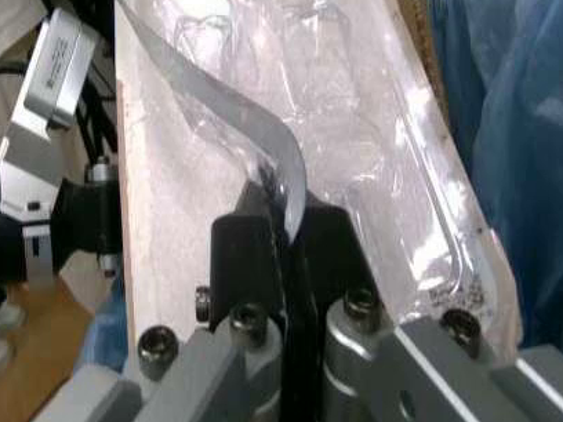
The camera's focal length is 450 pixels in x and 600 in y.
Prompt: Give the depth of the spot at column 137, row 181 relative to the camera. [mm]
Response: About 149 mm.

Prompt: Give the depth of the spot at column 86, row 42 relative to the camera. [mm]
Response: About 215 mm.

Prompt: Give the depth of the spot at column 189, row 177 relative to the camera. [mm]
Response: About 150 mm.

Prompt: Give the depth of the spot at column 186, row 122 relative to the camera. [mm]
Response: About 156 mm.

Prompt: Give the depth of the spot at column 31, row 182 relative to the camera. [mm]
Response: About 189 mm.

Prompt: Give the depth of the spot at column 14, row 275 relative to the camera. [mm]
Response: About 197 mm.

